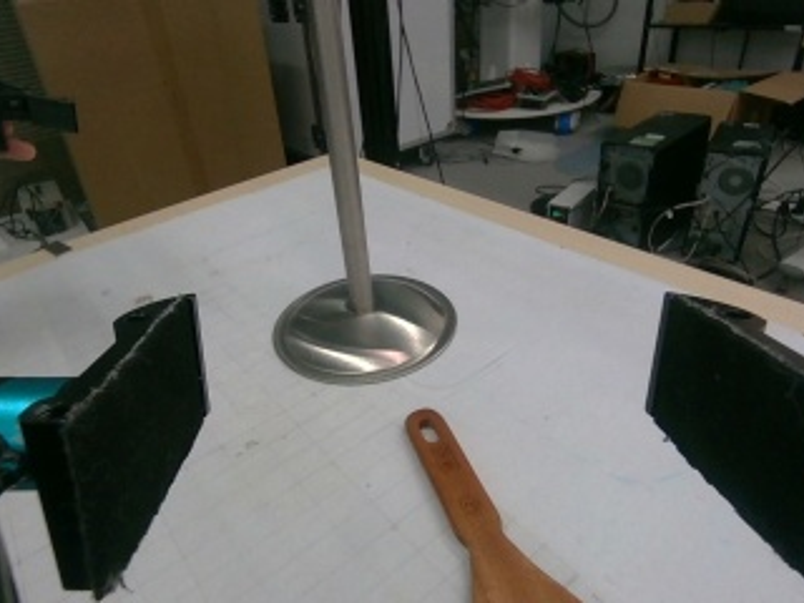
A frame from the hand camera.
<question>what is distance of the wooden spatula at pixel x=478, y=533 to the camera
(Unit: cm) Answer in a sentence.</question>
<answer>In this image, the depth of the wooden spatula at pixel x=478, y=533 is roughly 26.8 cm.</answer>
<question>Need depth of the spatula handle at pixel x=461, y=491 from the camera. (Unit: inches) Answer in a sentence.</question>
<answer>The spatula handle at pixel x=461, y=491 appears at a camera distance of 11.4 in.</answer>
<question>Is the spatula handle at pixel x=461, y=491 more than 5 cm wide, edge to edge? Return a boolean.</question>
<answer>false</answer>
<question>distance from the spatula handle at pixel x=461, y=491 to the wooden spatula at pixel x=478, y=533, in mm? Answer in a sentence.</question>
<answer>The spatula handle at pixel x=461, y=491 and the wooden spatula at pixel x=478, y=533 sit about 26 mm from each other.</answer>
